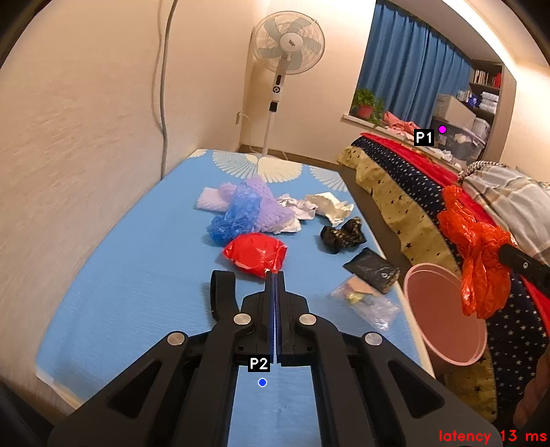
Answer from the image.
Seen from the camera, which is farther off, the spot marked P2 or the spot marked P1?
I'd go with the spot marked P1.
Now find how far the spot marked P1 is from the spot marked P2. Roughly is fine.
278 centimetres or so.
